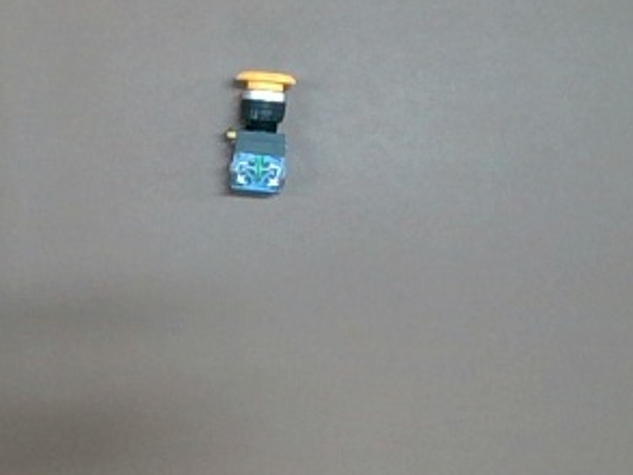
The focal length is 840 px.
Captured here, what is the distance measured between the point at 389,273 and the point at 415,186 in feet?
0.20

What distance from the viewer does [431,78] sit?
1.897 ft

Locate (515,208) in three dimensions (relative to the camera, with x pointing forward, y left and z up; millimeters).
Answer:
(592, -132, 19)

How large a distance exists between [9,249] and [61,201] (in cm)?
4.8

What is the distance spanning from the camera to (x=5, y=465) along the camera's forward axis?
55.3 centimetres

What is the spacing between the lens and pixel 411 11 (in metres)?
0.57

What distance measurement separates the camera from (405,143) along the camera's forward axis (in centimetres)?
57.9

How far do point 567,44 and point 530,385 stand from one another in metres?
0.23

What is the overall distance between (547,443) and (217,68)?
34.7 cm

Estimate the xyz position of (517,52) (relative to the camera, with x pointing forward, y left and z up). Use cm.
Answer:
(58.5, -13.0, 12.1)

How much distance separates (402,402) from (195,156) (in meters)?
0.22

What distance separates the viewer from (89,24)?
1.785ft

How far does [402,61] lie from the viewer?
57.5 cm

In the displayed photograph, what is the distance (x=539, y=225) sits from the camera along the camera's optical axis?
0.59 meters

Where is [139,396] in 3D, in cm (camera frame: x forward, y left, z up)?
(56.4, 12.3, -11.0)

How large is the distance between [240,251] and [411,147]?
0.13 metres

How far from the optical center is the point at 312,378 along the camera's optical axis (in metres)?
0.58

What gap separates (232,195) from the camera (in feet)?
1.85
